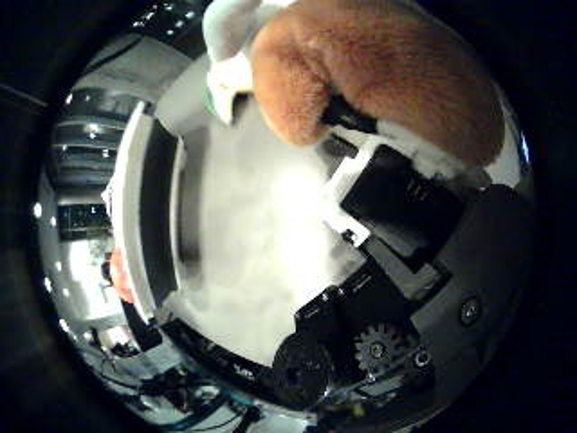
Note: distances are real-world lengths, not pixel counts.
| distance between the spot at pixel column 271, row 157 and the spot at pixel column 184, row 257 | 256 millimeters |
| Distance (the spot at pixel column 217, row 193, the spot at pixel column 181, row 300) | 324 millimeters |
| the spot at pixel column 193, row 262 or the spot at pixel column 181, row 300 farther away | the spot at pixel column 181, row 300 |
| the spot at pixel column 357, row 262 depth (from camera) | 119 millimeters |
